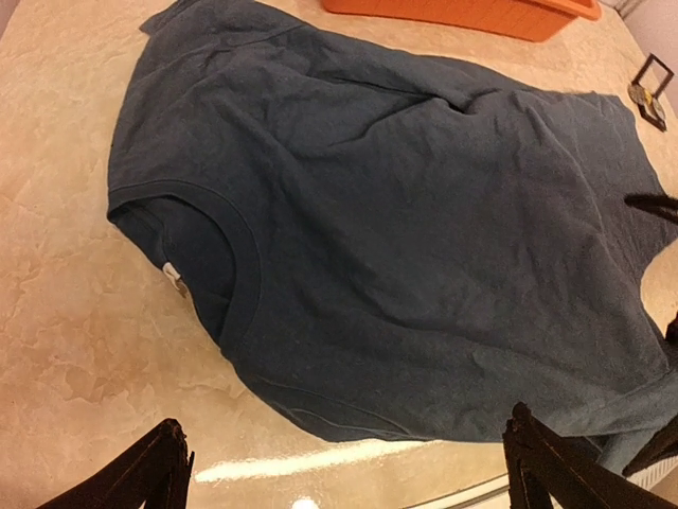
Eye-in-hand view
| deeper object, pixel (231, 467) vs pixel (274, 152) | pixel (274, 152) |
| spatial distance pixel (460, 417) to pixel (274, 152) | 25.5 cm |
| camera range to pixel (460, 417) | 26.4 cm |
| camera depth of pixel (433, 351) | 27.0 cm |
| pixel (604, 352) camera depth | 28.9 cm |
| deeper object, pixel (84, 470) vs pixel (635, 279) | pixel (635, 279) |
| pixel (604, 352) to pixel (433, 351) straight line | 18.5 cm |
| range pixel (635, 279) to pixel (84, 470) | 58.1 cm |
